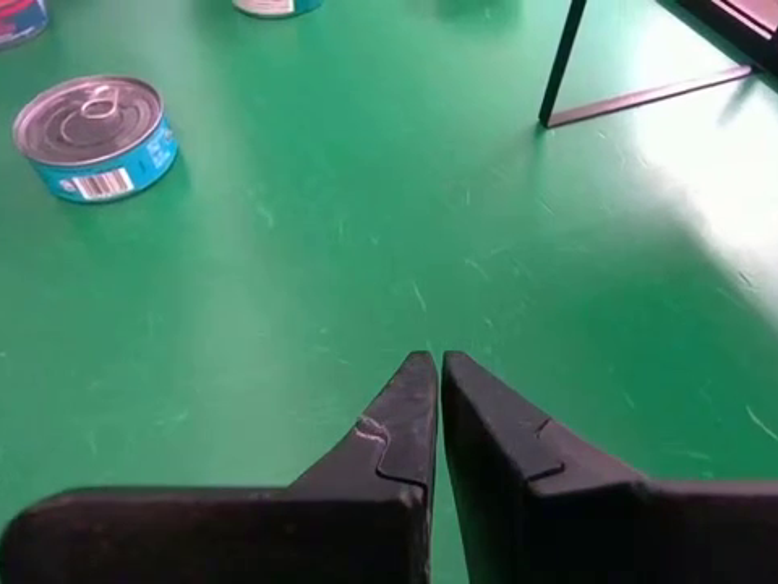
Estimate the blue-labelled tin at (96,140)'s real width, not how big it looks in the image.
7.5cm
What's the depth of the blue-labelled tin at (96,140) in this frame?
30.5cm
